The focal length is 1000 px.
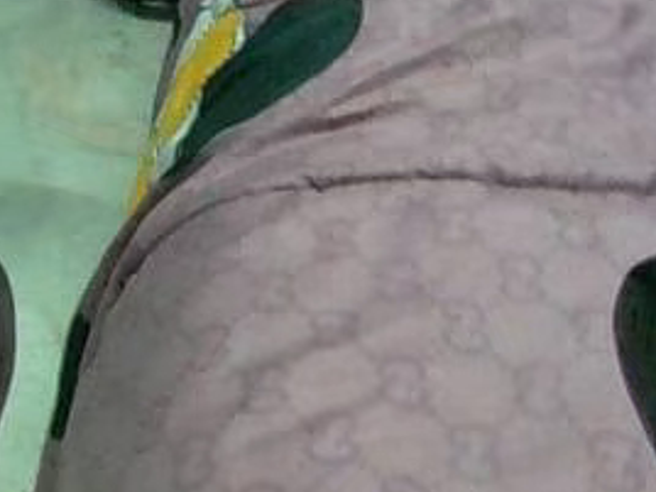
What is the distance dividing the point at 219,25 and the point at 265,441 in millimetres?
286

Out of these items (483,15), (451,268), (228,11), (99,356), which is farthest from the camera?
(228,11)

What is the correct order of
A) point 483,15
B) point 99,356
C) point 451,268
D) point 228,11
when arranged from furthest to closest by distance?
point 228,11 > point 483,15 > point 99,356 > point 451,268

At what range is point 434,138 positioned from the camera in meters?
0.33

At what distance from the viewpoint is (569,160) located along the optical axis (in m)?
0.32

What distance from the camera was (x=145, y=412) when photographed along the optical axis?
266 mm

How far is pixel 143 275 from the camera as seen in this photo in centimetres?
32.9

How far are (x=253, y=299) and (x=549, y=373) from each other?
81 mm

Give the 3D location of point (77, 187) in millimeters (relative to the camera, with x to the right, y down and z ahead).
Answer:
(-236, -55, 921)

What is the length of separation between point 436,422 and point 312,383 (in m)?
0.03

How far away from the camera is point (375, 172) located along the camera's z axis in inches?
12.35

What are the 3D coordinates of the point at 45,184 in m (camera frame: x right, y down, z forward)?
(-0.266, -0.058, 0.921)

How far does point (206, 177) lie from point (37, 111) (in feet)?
2.33

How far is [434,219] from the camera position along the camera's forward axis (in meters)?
0.29

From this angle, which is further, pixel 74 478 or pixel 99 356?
pixel 99 356

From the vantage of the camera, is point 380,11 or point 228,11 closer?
point 380,11

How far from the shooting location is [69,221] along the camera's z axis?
891mm

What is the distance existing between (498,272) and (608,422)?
5.2 centimetres

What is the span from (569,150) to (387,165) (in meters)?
0.06

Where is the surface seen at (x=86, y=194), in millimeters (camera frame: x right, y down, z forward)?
(-225, -48, 914)

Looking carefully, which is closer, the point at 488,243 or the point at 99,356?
the point at 488,243

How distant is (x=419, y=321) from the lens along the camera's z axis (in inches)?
10.39

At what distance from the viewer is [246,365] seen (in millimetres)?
257
